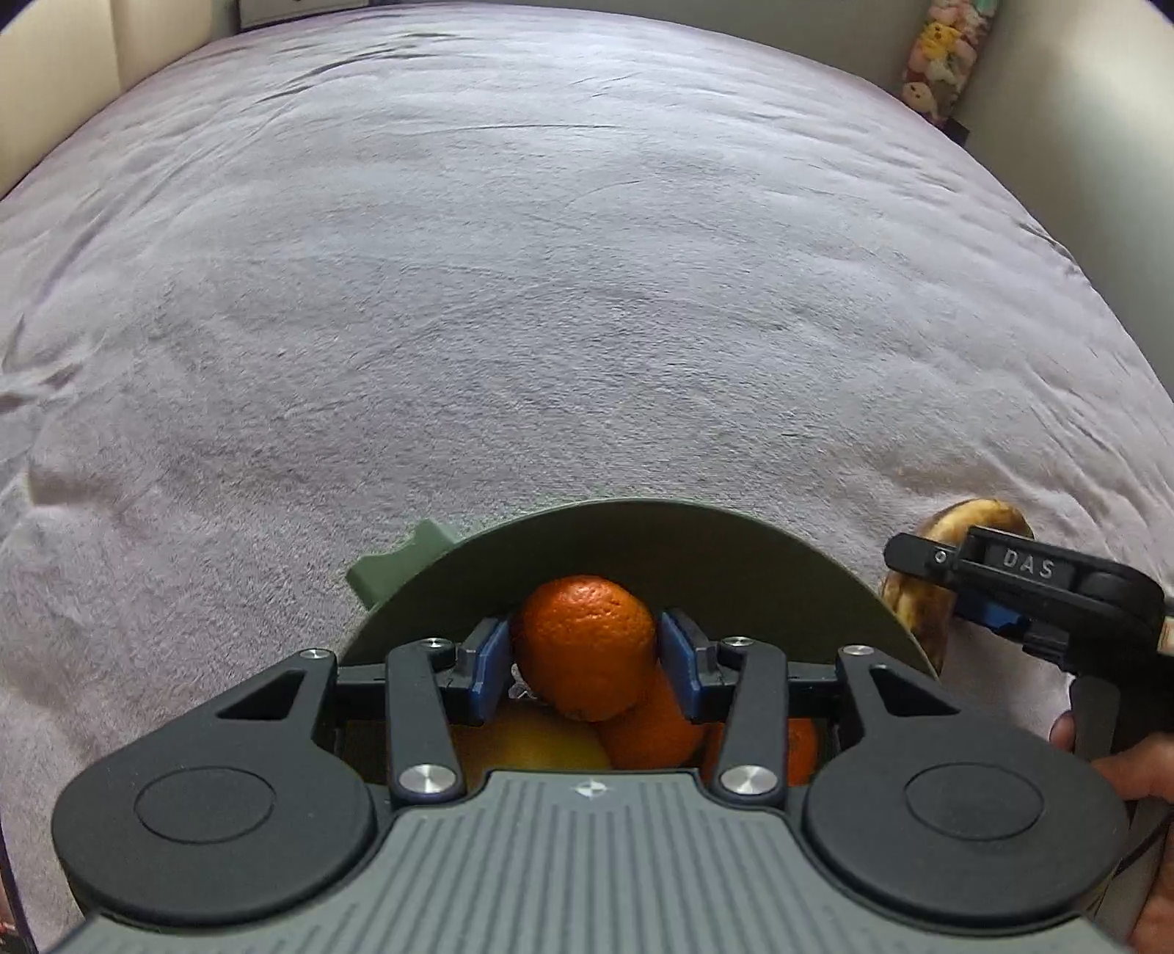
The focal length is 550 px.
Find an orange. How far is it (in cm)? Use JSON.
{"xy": [585, 637], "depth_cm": 13.2}
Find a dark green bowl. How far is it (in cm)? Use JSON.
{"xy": [743, 577], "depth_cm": 17.3}
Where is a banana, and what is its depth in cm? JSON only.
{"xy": [923, 607], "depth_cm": 21.0}
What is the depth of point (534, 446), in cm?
25.5
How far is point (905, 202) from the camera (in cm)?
51.9
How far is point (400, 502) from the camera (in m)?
0.231
